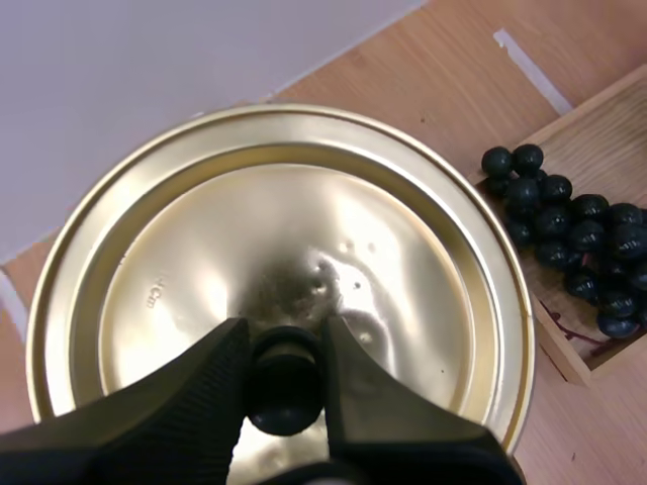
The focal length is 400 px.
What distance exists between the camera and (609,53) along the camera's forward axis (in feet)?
1.05

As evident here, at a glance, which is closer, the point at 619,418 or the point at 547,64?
the point at 619,418

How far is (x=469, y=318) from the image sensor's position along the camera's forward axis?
0.531ft

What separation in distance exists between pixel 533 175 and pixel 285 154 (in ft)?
0.64

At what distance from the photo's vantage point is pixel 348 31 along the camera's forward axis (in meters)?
0.33

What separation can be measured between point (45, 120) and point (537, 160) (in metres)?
0.39

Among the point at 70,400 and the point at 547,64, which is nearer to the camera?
the point at 70,400

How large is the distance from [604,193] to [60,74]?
0.46 metres

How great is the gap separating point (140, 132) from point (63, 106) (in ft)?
0.24

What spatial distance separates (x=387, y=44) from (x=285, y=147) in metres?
0.23

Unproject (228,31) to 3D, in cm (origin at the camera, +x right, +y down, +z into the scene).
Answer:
(-8.8, -18.2, 33.8)

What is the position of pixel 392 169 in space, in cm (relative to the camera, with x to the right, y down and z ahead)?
(2.5, -2.9, 15.6)

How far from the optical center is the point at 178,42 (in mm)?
339

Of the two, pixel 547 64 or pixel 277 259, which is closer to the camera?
pixel 277 259

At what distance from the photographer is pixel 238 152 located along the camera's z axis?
0.15 meters

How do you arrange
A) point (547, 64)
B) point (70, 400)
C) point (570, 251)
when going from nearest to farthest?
1. point (70, 400)
2. point (570, 251)
3. point (547, 64)

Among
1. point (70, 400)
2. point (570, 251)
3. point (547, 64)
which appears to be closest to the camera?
point (70, 400)

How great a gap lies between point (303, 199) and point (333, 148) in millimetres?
24

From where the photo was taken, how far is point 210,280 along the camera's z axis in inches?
6.13

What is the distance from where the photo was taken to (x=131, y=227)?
0.509 ft

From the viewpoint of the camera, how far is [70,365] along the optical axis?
148mm

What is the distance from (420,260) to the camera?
0.16 meters

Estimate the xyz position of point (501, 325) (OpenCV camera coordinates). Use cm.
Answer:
(6.8, 3.4, 15.5)
